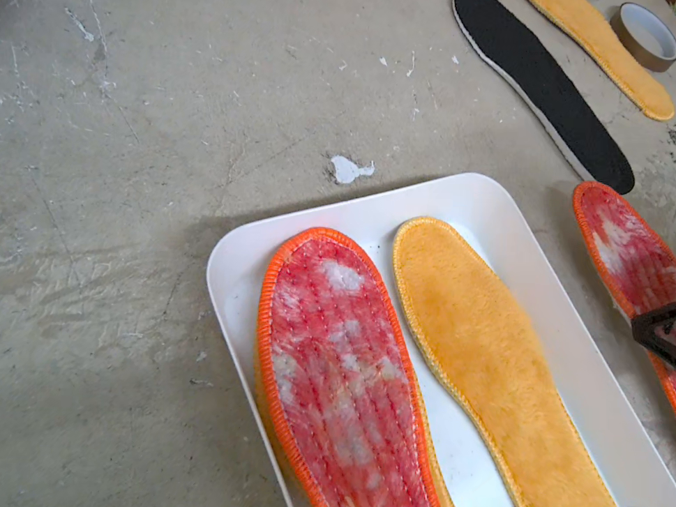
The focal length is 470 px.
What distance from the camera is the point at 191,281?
0.846 ft

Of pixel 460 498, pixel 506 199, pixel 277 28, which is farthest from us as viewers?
pixel 277 28

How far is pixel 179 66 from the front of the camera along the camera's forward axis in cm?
32.3

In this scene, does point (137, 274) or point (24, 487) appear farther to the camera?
point (137, 274)

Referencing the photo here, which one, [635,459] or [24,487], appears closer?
[24,487]

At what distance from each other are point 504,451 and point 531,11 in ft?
1.406

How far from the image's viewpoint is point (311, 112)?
332 mm

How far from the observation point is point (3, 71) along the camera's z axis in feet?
0.955

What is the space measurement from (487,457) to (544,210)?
7.51 inches

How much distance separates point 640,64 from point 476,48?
9.27 inches

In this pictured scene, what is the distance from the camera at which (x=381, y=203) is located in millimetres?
266

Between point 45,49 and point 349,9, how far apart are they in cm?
20.9

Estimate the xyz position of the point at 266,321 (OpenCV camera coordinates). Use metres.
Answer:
(-0.031, 0.031, 0.229)

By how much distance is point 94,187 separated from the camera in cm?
27.1

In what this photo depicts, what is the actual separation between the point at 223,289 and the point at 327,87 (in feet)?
0.587

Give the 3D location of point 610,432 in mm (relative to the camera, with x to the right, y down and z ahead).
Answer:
(160, 99, 246)

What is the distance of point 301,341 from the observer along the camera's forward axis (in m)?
0.230

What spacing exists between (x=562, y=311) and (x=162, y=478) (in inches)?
8.75

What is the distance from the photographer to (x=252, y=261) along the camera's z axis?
240 millimetres

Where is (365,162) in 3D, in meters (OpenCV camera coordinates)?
(0.022, -0.057, 0.324)

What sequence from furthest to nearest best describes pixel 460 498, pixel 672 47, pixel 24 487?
1. pixel 672 47
2. pixel 460 498
3. pixel 24 487

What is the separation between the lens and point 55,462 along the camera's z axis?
21.0cm
